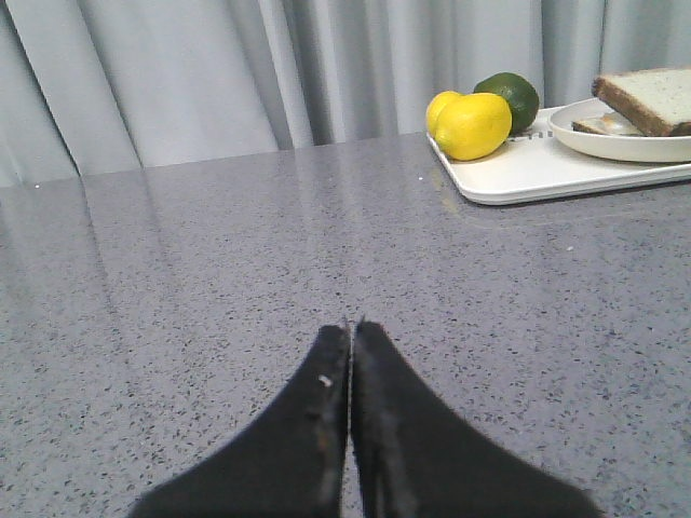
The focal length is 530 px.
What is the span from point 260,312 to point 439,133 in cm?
28.4

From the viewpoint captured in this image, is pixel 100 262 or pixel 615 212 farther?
pixel 100 262

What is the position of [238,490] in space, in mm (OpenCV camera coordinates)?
(-12, 29, 60)

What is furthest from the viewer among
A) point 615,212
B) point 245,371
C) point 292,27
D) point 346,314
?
point 292,27

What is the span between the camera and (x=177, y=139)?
2.345ft

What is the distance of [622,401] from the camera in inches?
8.27

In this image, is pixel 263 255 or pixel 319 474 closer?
pixel 319 474

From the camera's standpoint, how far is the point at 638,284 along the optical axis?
285 millimetres

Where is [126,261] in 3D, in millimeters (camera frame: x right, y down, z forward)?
(-177, 21, 429)

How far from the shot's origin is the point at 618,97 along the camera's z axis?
46.4 centimetres

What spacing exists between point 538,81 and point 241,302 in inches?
20.46

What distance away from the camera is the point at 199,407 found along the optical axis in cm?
24.7

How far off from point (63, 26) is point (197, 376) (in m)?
0.565

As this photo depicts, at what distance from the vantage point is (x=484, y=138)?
19.85 inches

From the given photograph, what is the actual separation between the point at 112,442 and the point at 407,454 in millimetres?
209

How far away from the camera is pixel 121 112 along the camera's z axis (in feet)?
2.312

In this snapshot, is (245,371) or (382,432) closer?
(382,432)

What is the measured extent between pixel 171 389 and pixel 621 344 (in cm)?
21.4

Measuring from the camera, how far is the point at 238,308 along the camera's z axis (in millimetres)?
328

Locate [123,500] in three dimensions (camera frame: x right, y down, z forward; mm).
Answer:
(-85, 101, 203)

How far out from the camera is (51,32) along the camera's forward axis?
649 mm

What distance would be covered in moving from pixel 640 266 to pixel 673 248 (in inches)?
1.20

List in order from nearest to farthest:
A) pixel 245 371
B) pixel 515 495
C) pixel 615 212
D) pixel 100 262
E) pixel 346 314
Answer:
pixel 515 495, pixel 245 371, pixel 346 314, pixel 615 212, pixel 100 262
